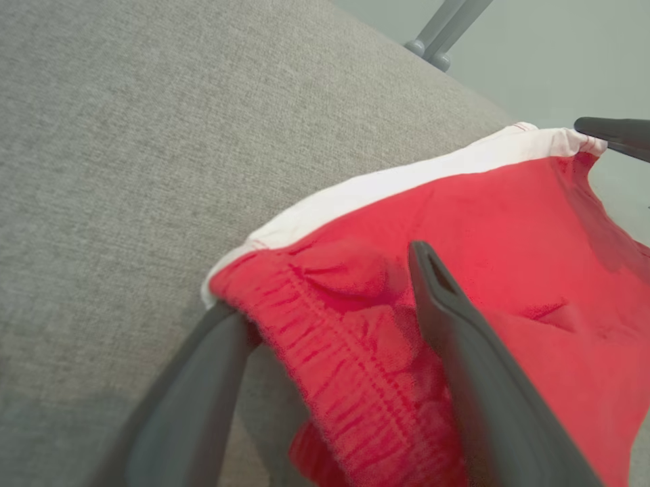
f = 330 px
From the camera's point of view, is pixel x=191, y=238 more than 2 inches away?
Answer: yes
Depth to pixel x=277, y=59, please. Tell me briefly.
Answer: Maybe 6.4 inches.
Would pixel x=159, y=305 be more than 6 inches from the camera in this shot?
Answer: no
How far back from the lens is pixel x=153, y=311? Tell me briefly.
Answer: It's roughly 3.8 inches from the lens.
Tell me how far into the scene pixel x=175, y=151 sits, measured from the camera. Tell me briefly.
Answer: Depth: 4.7 inches.
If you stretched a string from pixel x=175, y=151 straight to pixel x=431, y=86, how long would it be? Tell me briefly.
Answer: It's about 7.3 inches.
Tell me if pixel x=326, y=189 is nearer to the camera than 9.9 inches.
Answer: yes
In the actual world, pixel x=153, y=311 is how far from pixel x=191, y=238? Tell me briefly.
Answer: 1.0 inches
